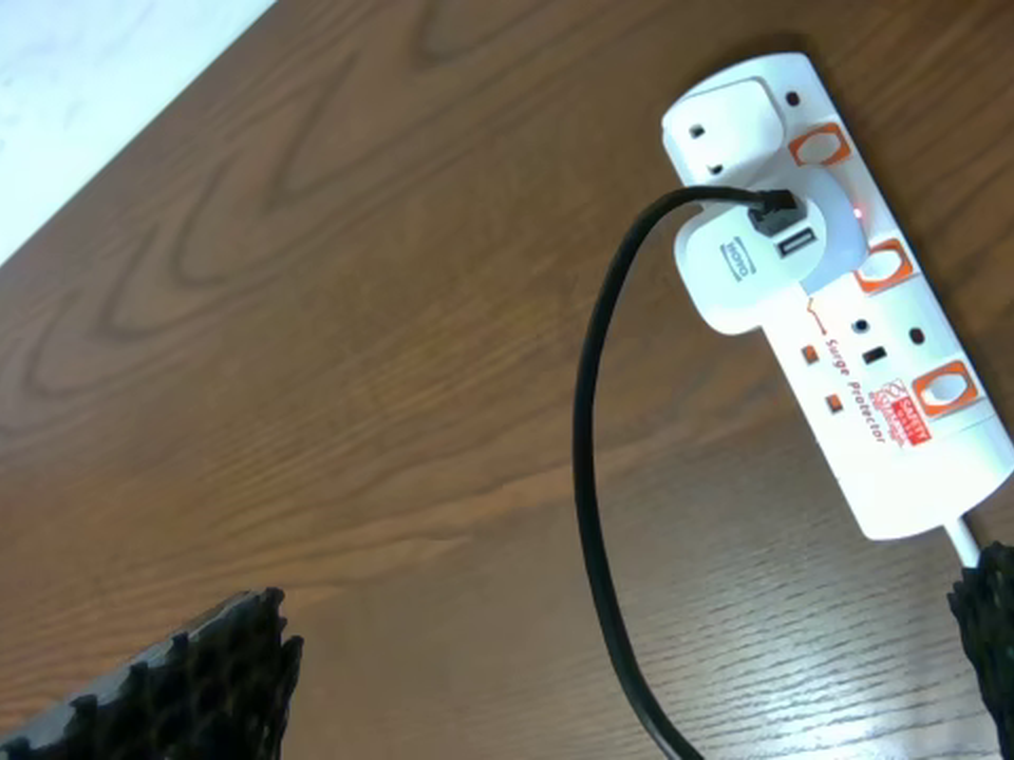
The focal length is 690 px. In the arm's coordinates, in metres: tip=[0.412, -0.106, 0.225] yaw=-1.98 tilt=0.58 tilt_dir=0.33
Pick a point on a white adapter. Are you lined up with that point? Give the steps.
White adapter: pixel (742, 275)
Going straight down, the gripper lands at: (806, 450)
Gap right in the image ≈ -0.017 m
Gap up in the image ≈ 0.072 m
Image right, in the arm's axes = (cos(yaw), sin(yaw)) = (cos(-1.98), sin(-1.98)) = (-0.398, -0.917)
Image up, in the arm's axes = (-sin(yaw), cos(yaw)) = (0.917, -0.398)
Move = gap right × image right + gap up × image up = -0.017 × (-0.398, -0.917) + 0.072 × (0.917, -0.398) = (0.073, -0.013) m
Target = tip + move = (0.412, -0.106) + (0.073, -0.013) = (0.485, -0.119) m
Length of the move = √(0.073² + (-0.013)²) = 0.074 m
Lined up (within 0.02 m)? 0.074 ≥ 0.02, so no
